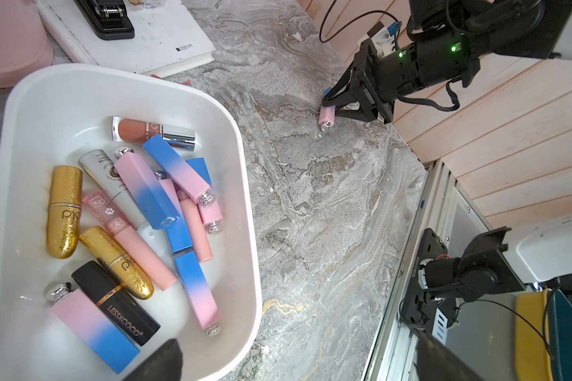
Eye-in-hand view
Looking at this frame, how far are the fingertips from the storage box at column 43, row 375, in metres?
roughly 0.198 metres

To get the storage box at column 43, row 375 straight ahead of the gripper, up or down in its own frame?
down

